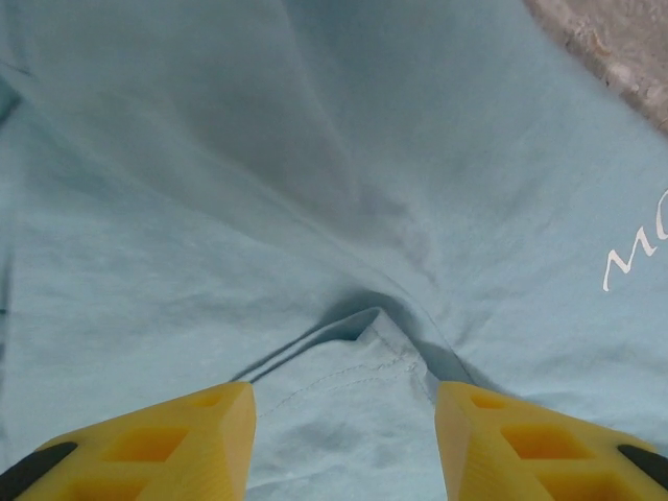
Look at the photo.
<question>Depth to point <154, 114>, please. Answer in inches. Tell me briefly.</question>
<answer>The estimated depth of point <154, 114> from the camera is 4.6in.</answer>
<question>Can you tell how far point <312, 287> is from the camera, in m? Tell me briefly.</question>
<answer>Point <312, 287> lies at roughly 0.147m from the camera.</answer>
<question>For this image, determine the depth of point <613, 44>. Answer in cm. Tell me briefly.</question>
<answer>From where the picture was taken, point <613, 44> is about 13.3cm away.</answer>
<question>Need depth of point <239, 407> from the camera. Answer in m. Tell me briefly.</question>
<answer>The distance from the camera to point <239, 407> is 0.082m.</answer>
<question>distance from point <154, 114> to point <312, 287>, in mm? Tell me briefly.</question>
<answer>Going straight from point <154, 114> to point <312, 287> covers 75mm.</answer>
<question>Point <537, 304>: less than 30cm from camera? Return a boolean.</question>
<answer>True</answer>
